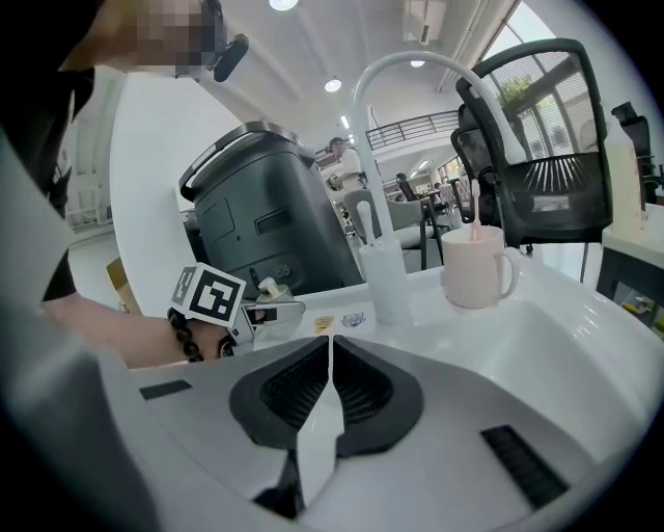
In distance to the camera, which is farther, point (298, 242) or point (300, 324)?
point (298, 242)

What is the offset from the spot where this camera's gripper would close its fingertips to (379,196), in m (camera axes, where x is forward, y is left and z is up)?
(0.069, -0.064, 0.131)

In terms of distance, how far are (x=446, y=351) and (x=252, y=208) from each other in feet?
1.838

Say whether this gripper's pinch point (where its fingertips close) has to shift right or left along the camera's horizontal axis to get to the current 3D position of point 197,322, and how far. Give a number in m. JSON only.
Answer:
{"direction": "left", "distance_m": 0.169}

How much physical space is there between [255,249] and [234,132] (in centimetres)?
37.3

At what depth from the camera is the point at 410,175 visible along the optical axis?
569.9cm

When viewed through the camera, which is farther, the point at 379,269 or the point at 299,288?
the point at 299,288

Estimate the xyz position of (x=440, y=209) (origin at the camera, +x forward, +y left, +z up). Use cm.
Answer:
(242.2, -195.7, 95.5)

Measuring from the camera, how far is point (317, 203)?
0.514 meters

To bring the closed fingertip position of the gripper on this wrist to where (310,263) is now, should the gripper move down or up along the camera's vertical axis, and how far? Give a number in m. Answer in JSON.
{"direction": "up", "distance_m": 0.050}

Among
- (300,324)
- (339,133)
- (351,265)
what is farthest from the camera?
(339,133)

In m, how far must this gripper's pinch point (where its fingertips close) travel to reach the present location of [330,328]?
0.154

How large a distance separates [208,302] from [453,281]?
31.6 centimetres

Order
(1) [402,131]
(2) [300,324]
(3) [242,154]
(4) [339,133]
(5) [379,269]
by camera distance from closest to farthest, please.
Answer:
(5) [379,269]
(2) [300,324]
(3) [242,154]
(1) [402,131]
(4) [339,133]

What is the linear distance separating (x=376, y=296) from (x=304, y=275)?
32.2 cm

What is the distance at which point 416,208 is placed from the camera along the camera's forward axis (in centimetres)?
72.5

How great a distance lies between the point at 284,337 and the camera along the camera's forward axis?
0.265 meters

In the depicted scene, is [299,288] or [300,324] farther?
[299,288]

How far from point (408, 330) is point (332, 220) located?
474 mm

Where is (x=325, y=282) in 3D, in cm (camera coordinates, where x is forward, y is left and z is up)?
(51.3, 2.2, -6.5)

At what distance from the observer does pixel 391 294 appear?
20.0 cm

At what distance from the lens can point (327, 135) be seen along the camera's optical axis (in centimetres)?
491.4

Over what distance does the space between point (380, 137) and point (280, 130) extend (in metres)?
6.093

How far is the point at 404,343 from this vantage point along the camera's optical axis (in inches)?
6.83

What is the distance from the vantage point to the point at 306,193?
47.4cm

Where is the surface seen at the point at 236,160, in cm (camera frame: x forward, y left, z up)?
(41.6, 31.5, 33.5)

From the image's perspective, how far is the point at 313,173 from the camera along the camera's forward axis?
53.3 cm
